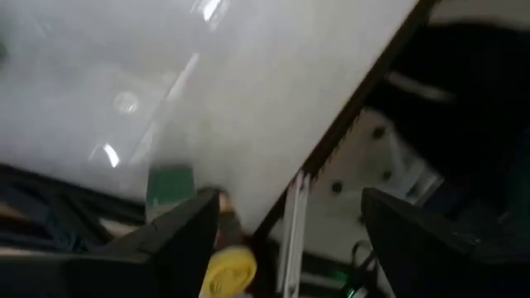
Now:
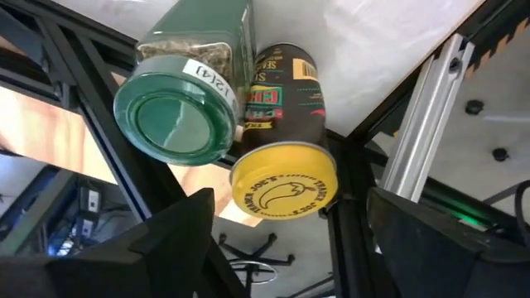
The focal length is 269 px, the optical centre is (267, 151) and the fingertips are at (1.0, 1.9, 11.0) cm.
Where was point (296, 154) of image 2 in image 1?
[234, 254]
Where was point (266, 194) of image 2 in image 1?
[219, 282]
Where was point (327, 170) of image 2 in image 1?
[249, 258]
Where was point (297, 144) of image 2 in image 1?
[231, 247]
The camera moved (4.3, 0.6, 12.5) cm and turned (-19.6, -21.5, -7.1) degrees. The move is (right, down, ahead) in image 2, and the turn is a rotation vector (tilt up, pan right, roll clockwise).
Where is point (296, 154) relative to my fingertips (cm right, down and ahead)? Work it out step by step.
In image 1: (234, 254)
Lens distortion: small
Without the rotation = (234, 254) rotated by (19.6, 21.5, 7.1) degrees = (330, 159)
Shift in x = 330 − 296 = 34 px
Pixels from centre = 330 − 267 = 63 px
Depth = (focal length × move right − pixels from centre × move ahead) ÷ shift = (269 × 4.3 − 63 × 12.5) ÷ 34 = (1156.7 − 787.5) ÷ 34 = 369.2 ÷ 34 = 10.9 cm
Right of the camera = (x − centre x) × depth ÷ focal length = (296 − 267) × 10.9 ÷ 269 = 1.2 cm
Down from the camera = (y − centre y) × depth ÷ focal length = (154 − 151) × 10.9 ÷ 269 = 0.1 cm
Offset = (right, down, depth) − fingertips = (1.2, 0.1, 10.9) − (1.0, 1.9, 11.0) = (0.2, -1.8, -0.1) cm
Is that point where the fingertips would close? maybe
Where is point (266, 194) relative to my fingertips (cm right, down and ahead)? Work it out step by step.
In image 1: (219, 282)
Lens distortion: small
Without the rotation = (219, 282) rotated by (19.6, 21.5, 7.1) degrees = (313, 180)
Shift in x = 313 − 266 = 47 px
Pixels from centre = 313 − 267 = 46 px
Depth = (focal length × move right − pixels from centre × move ahead) ÷ shift = (269 × 4.3 − 46 × 12.5) ÷ 47 = (1156.7 − 575) ÷ 47 = 581.7 ÷ 47 = 12.4 cm
Right of the camera = (x − centre x) × depth ÷ focal length = (266 − 267) × 12.4 ÷ 269 = 0.0 cm
Down from the camera = (y − centre y) × depth ÷ focal length = (194 − 151) × 12.4 ÷ 269 = 2.0 cm
Offset = (right, down, depth) − fingertips = (0.0, 2.0, 12.4) − (1.0, 1.9, 11.0) = (-1.0, 0.1, 1.4) cm
Is that point where the fingertips would close? maybe
